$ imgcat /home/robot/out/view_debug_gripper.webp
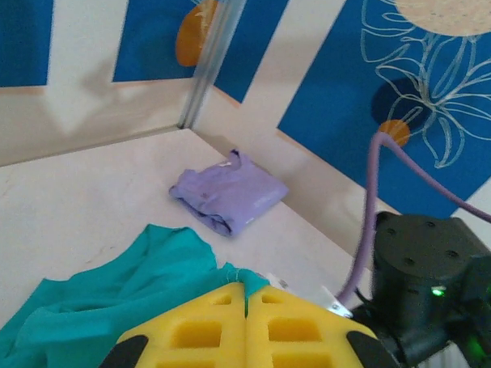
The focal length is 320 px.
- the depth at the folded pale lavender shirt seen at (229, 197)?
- about 60.3 cm
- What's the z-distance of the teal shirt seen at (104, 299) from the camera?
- about 39.4 cm
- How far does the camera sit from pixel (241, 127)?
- about 82.8 cm
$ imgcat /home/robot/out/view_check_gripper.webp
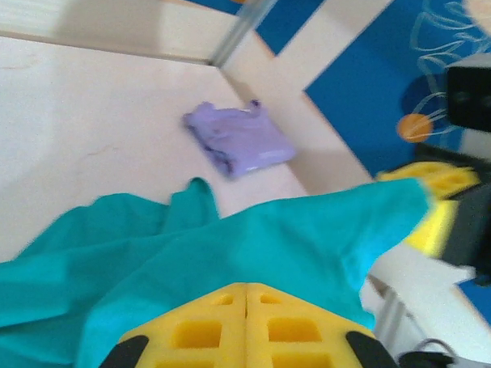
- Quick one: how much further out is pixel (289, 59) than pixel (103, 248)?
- about 42.9 cm
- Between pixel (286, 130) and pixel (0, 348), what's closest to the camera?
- pixel (0, 348)
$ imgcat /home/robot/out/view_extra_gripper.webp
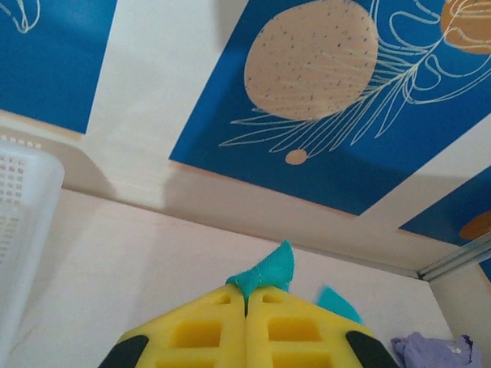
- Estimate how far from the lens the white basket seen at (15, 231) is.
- about 43.4 cm
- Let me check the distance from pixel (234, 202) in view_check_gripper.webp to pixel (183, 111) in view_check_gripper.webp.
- about 21.7 cm
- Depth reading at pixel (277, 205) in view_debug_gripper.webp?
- about 74.9 cm
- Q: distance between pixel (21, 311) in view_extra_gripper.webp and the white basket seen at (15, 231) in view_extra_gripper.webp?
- about 17.1 cm
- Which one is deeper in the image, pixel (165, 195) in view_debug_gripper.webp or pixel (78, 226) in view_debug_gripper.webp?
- pixel (165, 195) in view_debug_gripper.webp
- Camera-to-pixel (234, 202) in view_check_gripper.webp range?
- about 58.0 cm
